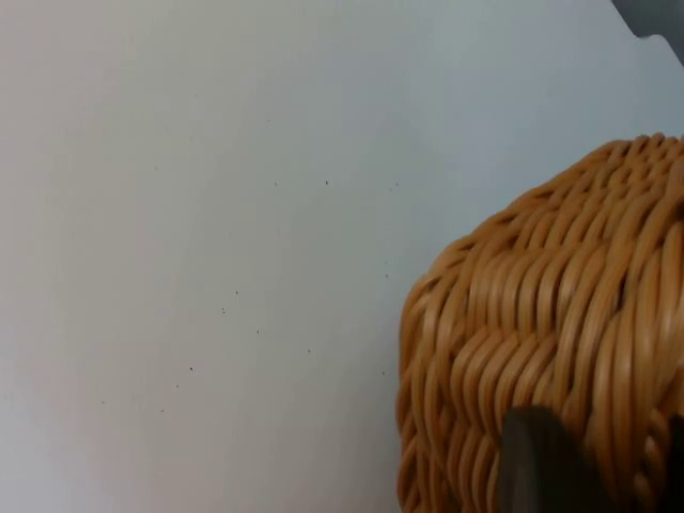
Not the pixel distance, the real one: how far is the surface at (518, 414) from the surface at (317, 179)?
20.9 centimetres
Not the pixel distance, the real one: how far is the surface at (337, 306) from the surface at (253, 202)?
6.9 centimetres
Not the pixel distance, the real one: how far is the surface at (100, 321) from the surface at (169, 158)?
6.7 centimetres
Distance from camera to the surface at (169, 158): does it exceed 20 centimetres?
yes
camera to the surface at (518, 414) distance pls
11.3 centimetres
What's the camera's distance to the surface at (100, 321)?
23.8 centimetres
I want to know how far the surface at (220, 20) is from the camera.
26.9 centimetres
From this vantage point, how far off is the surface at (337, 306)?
31.7 centimetres
